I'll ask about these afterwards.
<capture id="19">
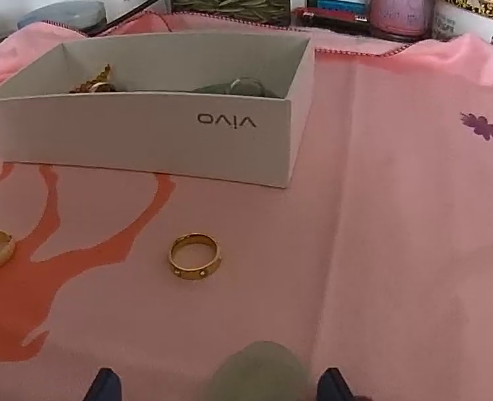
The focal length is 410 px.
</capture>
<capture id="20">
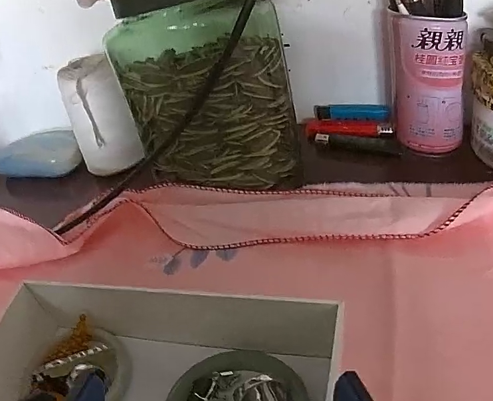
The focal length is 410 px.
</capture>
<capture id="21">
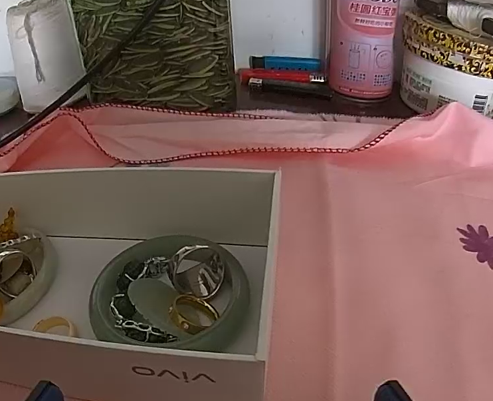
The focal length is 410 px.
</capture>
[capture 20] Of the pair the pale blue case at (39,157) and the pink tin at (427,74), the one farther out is the pale blue case.
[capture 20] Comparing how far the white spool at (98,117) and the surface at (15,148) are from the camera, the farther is the surface at (15,148).
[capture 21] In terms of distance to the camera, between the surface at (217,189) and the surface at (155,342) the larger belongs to the surface at (217,189).
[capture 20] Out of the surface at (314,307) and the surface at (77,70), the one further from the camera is the surface at (77,70).
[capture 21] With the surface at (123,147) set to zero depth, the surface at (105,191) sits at -8.2 cm.
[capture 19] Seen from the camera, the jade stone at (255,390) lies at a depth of 11.9 cm.
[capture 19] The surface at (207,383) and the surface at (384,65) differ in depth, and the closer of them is the surface at (207,383).
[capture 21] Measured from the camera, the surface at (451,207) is 22.7 cm away.
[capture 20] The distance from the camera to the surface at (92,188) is 38.7 cm.
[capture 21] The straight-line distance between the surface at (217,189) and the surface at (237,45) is 26.1 cm.
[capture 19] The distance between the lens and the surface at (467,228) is 17.1 cm.
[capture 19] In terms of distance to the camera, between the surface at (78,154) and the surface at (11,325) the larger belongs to the surface at (78,154).
